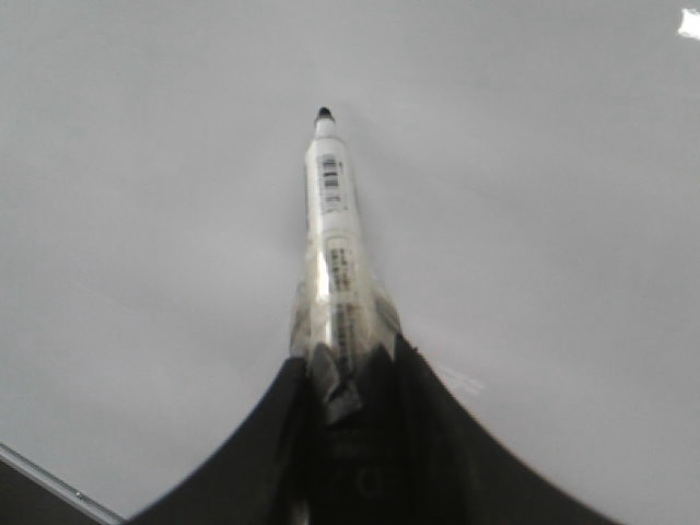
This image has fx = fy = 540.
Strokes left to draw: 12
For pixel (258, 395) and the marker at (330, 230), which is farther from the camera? Pixel (258, 395)
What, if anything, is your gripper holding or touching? I'm holding a white marker with a dark tip.
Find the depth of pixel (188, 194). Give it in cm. About 25.2cm
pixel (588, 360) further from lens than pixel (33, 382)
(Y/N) N
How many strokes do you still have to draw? I still have 12 strokes to draw.
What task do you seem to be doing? I seem to be getting ready to write or draw on a whiteboard-like surface.
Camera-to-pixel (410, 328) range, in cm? About 22.9cm
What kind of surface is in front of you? A smooth, pale grey-white surface
